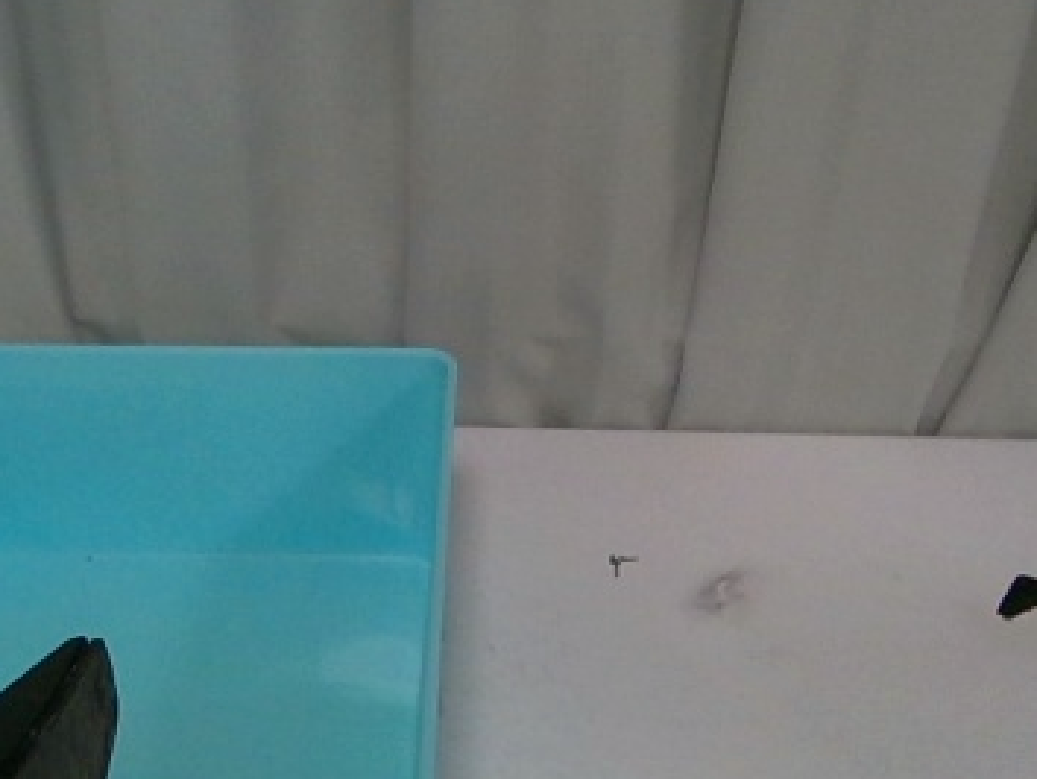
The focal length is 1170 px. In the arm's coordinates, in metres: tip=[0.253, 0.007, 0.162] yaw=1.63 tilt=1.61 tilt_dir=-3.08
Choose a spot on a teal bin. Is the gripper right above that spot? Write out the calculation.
Teal bin: at (156, 563)
Going straight down, the gripper lands: below the image
Error right in the image ~ -0.136 m
Error up in the image ~ 0.340 m
Image right, in the arm's axes = (cos(yaw), sin(yaw)) = (cos(1.63), sin(1.63)) = (-0.059, 0.998)
Image up, in the arm's axes = (-sin(yaw), cos(yaw)) = (-0.998, -0.059)
Move = error right * image right + error up * image up = -0.136 * (-0.059, 0.998) + 0.340 * (-0.998, -0.059) = (-0.331, -0.156) m
New position = tip + move = (0.253, 0.007) + (-0.331, -0.156) = (-0.078, -0.149) m
Distance to move = sqrt((-0.331)**2 + (-0.156)**2) = 0.366 m
Lined up (within 0.02 m)? 0.366 >= 0.02, so no
